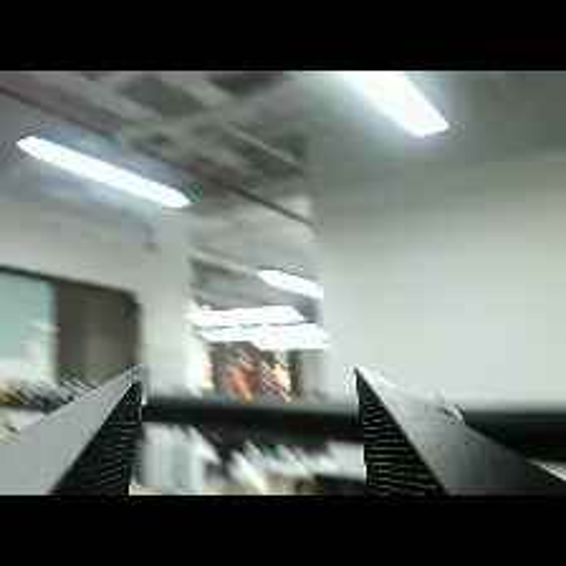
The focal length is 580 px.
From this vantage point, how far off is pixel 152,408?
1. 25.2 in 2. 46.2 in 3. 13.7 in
1
